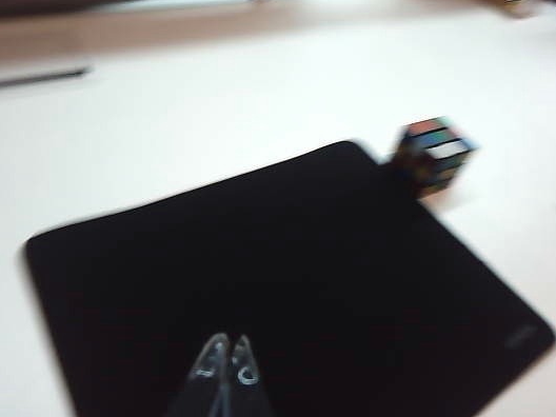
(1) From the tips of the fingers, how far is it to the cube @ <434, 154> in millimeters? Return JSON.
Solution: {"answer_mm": 424}
